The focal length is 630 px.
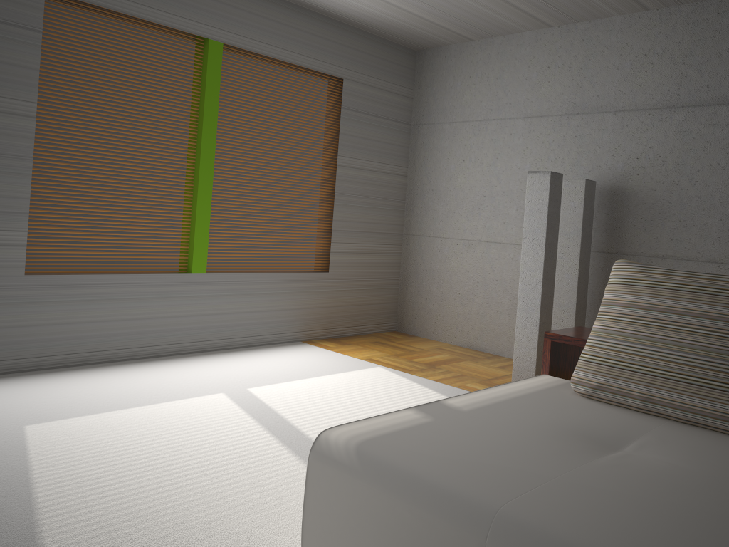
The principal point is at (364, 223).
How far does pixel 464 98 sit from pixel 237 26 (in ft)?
8.08

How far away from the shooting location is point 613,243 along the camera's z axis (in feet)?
17.7

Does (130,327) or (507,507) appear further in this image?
(130,327)

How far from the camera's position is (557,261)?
17.5 ft

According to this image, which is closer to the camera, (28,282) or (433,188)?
(28,282)

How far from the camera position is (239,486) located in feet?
9.10

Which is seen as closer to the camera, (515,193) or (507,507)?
(507,507)

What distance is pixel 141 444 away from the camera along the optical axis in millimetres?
3162

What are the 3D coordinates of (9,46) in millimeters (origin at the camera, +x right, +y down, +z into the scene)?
(-2322, -1154, 4118)

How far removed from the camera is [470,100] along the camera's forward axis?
6.49 m

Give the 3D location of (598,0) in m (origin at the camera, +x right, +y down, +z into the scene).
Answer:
(1.91, -1.82, 5.13)

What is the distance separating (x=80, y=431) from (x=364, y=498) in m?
2.08

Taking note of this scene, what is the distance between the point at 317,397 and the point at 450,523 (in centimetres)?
268

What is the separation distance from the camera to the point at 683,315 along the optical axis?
2.57m

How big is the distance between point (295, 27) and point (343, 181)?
5.06 feet

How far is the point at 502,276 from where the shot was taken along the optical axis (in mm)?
6121

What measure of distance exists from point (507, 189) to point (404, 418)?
422 centimetres

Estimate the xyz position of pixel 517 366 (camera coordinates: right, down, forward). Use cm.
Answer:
(119, 112, 490)

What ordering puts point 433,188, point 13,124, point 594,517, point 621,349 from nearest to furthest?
point 594,517 < point 621,349 < point 13,124 < point 433,188

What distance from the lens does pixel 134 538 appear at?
2278mm

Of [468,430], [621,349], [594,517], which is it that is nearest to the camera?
[594,517]

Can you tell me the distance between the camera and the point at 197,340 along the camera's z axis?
524cm

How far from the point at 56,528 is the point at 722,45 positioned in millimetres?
5285
